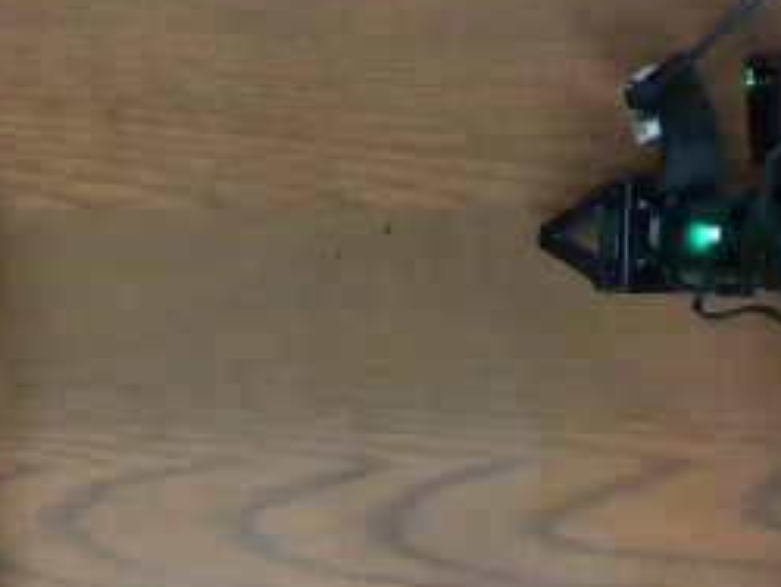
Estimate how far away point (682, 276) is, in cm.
79.6
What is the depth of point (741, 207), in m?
0.764
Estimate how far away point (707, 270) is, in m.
0.779
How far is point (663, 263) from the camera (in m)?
0.799
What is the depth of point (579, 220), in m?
0.861
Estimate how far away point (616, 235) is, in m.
0.821
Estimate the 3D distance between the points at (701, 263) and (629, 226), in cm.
4.4
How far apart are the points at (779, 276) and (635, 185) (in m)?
0.124
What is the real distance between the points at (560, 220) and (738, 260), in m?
0.136
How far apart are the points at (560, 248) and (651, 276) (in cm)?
8.7
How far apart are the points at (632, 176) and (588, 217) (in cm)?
7.6
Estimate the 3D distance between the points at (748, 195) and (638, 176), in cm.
5.9
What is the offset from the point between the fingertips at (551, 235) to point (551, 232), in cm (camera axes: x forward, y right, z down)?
-0.8, -0.1, -0.2
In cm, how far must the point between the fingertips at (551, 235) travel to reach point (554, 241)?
1.2
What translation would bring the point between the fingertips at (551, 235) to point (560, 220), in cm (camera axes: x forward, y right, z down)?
-1.5, 0.3, -0.9
